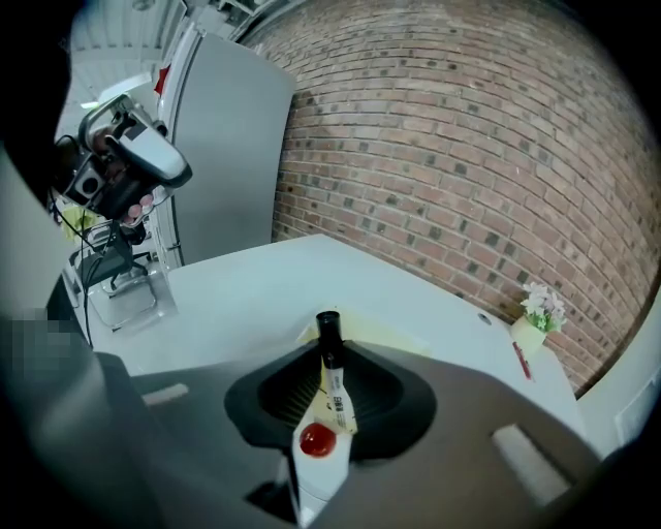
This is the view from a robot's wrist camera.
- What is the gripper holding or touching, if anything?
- A white marker-like object with a black top
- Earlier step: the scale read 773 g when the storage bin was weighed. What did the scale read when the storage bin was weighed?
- 773 g
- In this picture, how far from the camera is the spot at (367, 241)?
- 24.7 inches
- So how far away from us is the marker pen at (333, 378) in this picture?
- 4.1 inches
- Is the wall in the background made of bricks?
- Yes, it is.
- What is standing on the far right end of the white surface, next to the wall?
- It is a pale pot with light-coloured flowers and green leaves.
